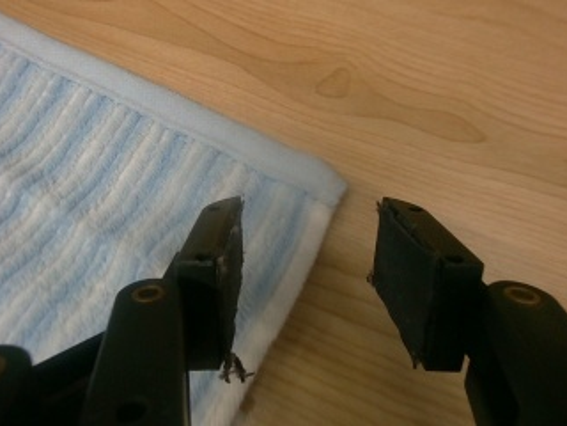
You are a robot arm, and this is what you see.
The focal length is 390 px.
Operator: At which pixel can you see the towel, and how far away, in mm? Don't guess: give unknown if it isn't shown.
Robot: (64, 178), 144 mm
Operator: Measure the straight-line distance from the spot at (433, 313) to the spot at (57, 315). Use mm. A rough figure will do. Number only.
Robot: 122
